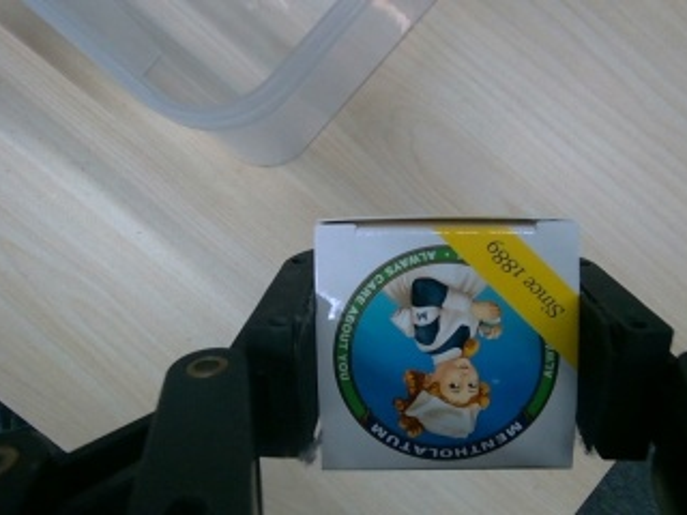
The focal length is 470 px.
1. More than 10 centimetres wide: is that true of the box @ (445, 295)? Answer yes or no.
no
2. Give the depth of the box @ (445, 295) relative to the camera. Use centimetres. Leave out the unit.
8.1
